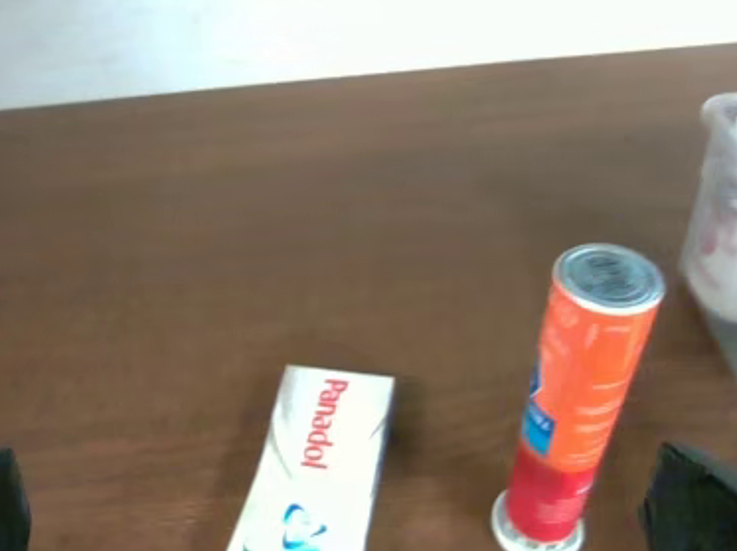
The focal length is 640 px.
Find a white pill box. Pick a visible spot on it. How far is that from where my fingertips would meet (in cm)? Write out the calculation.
Where the fingertips would meet: pixel (335, 481), depth ≈ 9.5 cm
White pill box: pixel (297, 542), depth ≈ 22.9 cm
Forward = object depth - fingertip depth = 22.9 - 9.5 = 13.4 cm
Right of the fingertips ≈ -1.5 cm
Down from the fingertips ≈ 6.9 cm
Total distance = √(forward² + right² + down²) = √(13.4² + (-1.5)² + 6.9²) = 15.1 cm
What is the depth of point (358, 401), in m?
0.28
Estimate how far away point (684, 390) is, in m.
0.31
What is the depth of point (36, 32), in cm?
56.9
